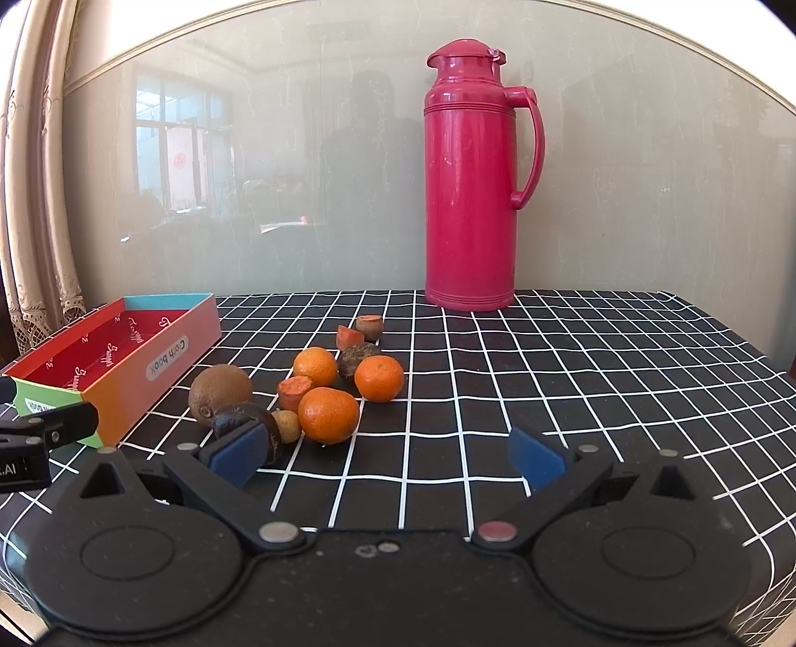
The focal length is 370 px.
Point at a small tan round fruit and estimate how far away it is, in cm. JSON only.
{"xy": [288, 425], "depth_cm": 24.9}
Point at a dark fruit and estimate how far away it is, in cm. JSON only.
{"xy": [347, 358], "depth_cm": 32.8}
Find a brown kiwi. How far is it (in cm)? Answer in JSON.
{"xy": [222, 385], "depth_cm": 25.6}
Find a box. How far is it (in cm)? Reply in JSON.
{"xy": [169, 326], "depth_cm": 31.5}
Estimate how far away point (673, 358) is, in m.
0.33
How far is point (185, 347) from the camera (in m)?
0.35
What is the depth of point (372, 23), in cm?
43.4
